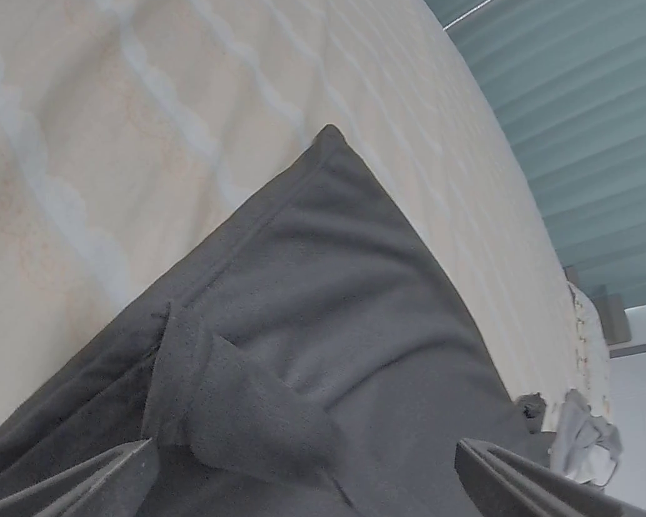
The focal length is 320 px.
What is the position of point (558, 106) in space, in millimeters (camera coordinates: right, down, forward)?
(1001, -663, 1159)

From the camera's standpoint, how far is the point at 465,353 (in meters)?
0.281

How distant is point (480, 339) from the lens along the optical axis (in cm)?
30.8

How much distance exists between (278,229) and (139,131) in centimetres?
8.4

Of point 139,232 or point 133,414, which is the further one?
point 139,232

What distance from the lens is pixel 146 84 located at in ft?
0.472

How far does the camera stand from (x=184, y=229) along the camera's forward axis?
0.139 metres

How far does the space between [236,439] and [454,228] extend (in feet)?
1.078

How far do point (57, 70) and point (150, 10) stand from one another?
79mm

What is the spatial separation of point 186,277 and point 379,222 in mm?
151

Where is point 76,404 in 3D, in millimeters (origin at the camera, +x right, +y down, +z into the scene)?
(-83, 48, 85)

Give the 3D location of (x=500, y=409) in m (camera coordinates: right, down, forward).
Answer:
(0.202, 0.165, 0.317)

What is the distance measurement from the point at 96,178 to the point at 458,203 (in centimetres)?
38.9

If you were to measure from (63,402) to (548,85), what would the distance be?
1670 millimetres

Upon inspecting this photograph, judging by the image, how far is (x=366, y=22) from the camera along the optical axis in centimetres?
39.9

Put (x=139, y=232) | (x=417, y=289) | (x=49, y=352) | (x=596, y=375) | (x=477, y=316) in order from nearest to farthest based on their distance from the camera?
(x=49, y=352) → (x=139, y=232) → (x=417, y=289) → (x=477, y=316) → (x=596, y=375)

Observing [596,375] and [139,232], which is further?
[596,375]

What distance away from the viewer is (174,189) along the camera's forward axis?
0.462 ft

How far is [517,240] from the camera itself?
0.616 m

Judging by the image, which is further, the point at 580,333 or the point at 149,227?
the point at 580,333

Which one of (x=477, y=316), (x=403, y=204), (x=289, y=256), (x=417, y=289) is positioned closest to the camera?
(x=289, y=256)

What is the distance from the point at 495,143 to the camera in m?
0.783

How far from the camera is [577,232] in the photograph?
4.644 ft
